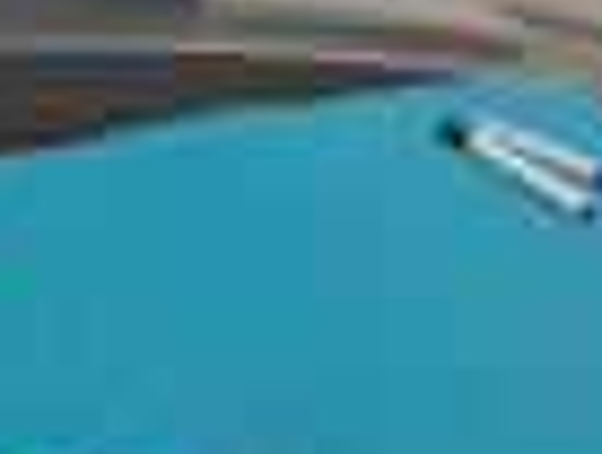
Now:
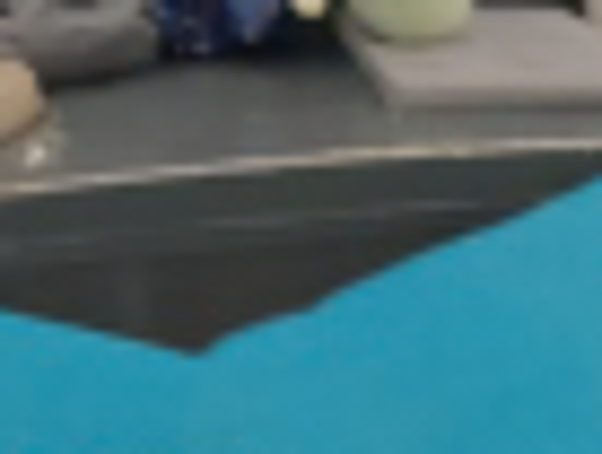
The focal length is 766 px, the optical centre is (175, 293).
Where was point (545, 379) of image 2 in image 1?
[294, 215]
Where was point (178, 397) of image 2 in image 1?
out of view
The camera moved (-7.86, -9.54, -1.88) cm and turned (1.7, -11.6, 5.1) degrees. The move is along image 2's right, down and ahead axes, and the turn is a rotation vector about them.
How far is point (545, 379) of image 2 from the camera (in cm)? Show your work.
In image 1: (294, 215)
Lens distortion: too large to triangulate
Depth ≈ 43.5 cm
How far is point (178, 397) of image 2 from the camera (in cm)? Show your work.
In image 1: out of view, so can't triangulate
Depth ≈ 47.1 cm
